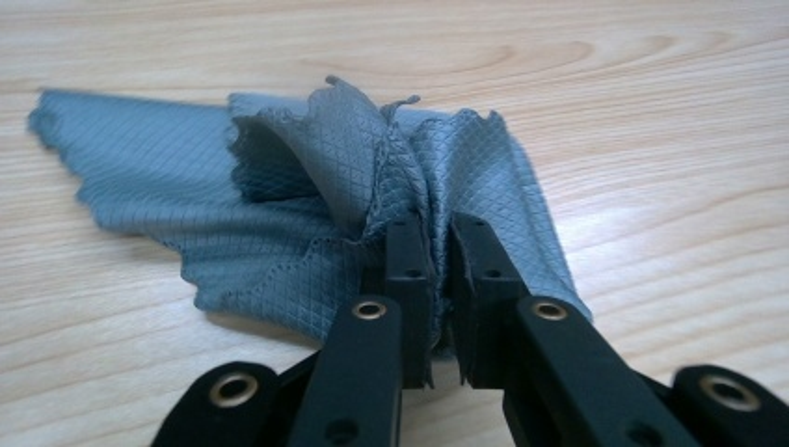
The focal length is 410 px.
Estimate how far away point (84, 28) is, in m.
0.172
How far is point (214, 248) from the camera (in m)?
0.107
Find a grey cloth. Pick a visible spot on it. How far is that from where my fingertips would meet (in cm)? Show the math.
Where the fingertips would meet: pixel (429, 250), depth ≈ 11.4 cm
Grey cloth: pixel (267, 181), depth ≈ 11.6 cm
Forward = object depth − fingertip depth = 11.6 − 11.4 = 0.2 cm
Right of the fingertips ≈ -4.6 cm
Down from the fingertips ≈ -2.0 cm
Total distance = √(forward² + right² + down²) = √(0.2² + (-4.6)² + (-2.0)²) = 5.0 cm
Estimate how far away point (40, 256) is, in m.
0.120
